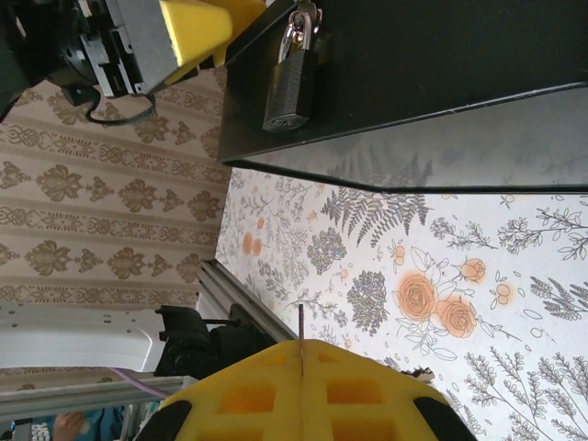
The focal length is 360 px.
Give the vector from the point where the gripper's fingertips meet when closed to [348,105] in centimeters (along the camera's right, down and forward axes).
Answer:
(1.8, -7.8, 3.9)

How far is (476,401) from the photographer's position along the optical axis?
252mm

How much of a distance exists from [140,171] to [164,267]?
210 mm

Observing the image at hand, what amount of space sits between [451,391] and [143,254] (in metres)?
0.647

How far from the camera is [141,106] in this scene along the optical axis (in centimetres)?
69.2

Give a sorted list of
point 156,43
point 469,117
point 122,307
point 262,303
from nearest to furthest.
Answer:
1. point 469,117
2. point 156,43
3. point 262,303
4. point 122,307

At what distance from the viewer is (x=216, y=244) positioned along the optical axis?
81.9 cm

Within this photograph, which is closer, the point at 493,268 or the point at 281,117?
the point at 281,117

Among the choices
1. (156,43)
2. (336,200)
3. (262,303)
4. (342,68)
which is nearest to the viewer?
(342,68)

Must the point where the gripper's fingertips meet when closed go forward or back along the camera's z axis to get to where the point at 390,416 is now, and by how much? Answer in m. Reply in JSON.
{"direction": "back", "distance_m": 0.035}

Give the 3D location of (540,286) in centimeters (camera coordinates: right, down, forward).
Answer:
(15.6, 4.2, 22.7)

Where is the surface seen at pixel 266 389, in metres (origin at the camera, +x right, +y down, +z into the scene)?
(-0.006, 0.033, 0.071)

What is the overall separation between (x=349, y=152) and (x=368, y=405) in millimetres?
122

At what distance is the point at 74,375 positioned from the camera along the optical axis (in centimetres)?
66.4

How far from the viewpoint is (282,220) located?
52.4 cm

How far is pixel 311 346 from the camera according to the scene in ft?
0.277

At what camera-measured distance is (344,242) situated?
15.68 inches

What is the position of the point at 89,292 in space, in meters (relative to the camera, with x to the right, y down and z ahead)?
(-0.411, 0.143, 0.705)

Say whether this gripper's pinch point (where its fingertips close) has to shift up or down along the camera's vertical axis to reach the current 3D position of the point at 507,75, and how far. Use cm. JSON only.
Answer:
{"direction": "up", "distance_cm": 7.0}

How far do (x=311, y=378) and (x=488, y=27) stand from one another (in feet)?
0.309

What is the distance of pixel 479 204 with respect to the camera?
27.0 centimetres

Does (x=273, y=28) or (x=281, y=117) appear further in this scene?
(x=273, y=28)

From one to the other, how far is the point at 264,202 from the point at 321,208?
0.528ft

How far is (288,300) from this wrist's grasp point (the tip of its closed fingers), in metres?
0.395

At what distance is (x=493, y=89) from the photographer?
0.088m

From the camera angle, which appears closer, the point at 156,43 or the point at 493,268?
the point at 156,43

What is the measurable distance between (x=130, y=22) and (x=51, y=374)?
682mm
